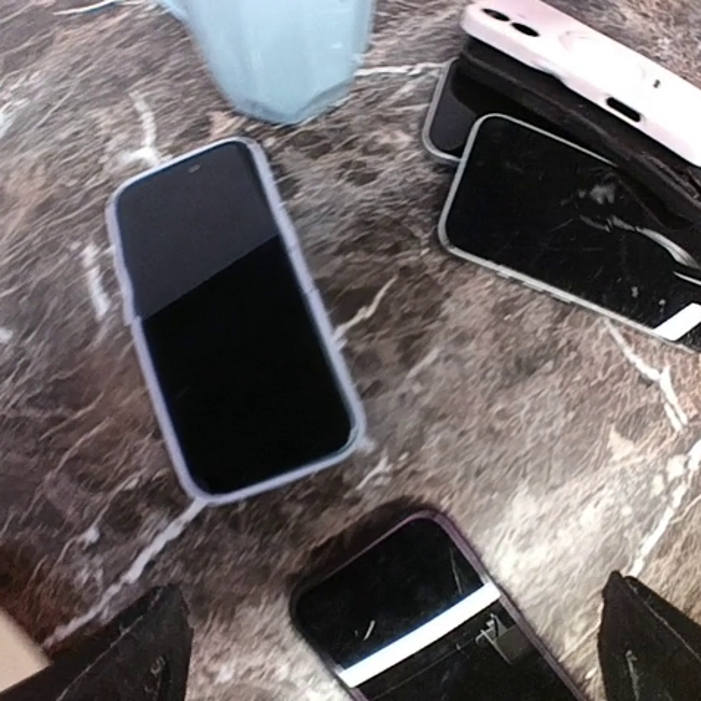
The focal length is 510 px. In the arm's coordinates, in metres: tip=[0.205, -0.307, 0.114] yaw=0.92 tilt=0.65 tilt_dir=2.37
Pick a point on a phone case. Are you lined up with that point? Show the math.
Phone case: at (128, 292)
Spot straight below the gripper: (371, 547)
Offset right in the image ~ -0.102 m
Offset up in the image ~ 0.101 m
Image right, in the arm's axes = (cos(yaw), sin(yaw)) = (cos(0.92), sin(0.92)) = (0.606, 0.796)
Image up, in the arm's axes = (-sin(yaw), cos(yaw)) = (-0.796, 0.606)
Move = offset right * image right + offset up * image up = -0.102 * (0.606, 0.796) + 0.101 * (-0.796, 0.606) = (-0.142, -0.020) m
Goal = tip + move = (0.205, -0.307) + (-0.142, -0.020) = (0.063, -0.327) m
Distance to move = sqrt((-0.142)**2 + (-0.020)**2) = 0.143 m
Lined up (within 0.02 m)? 0.143 >= 0.02, so no
